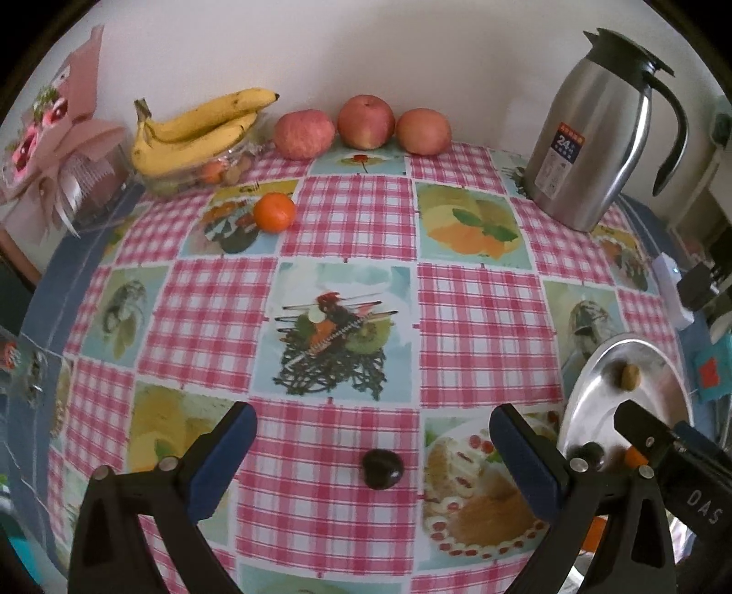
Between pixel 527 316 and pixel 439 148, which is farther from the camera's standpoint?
pixel 439 148

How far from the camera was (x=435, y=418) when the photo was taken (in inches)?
7.22

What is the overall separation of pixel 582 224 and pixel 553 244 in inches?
2.98

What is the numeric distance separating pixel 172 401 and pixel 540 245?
1.251ft

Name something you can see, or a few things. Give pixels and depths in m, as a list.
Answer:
- checked tablecloth (481, 320): 0.217 m

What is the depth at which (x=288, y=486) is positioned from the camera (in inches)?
6.31

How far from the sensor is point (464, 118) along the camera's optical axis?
316 mm

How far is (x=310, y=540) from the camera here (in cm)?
14.3

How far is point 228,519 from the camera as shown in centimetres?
14.4

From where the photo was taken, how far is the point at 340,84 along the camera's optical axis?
28.1 cm

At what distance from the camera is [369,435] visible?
17.8cm

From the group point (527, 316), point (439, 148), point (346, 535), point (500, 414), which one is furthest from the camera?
point (439, 148)

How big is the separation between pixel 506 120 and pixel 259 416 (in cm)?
48.3

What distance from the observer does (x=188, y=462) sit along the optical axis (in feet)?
0.21

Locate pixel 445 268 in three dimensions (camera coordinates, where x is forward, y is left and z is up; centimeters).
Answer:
(23.9, -6.6, 4.7)

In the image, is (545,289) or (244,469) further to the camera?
(545,289)

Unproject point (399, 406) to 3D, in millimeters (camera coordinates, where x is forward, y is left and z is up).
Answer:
(187, -19, -58)

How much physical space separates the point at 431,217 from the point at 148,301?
302 mm
